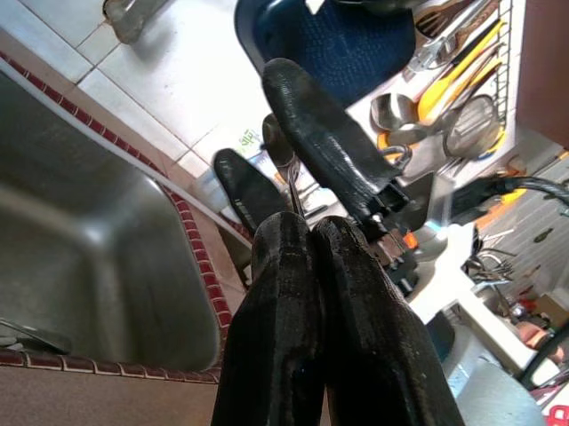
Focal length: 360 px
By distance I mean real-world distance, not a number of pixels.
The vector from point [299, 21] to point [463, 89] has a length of 43.7 centimeters.
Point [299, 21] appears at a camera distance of 50.8 centimeters.
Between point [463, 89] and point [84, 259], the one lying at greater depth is point [463, 89].
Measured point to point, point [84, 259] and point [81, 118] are 18.8 centimeters apart.
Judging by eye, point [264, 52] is 52.2 centimeters from the camera.
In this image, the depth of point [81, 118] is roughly 41.3 centimeters.
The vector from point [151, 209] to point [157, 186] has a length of 3.4 centimeters.
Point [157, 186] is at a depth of 50.2 centimeters.
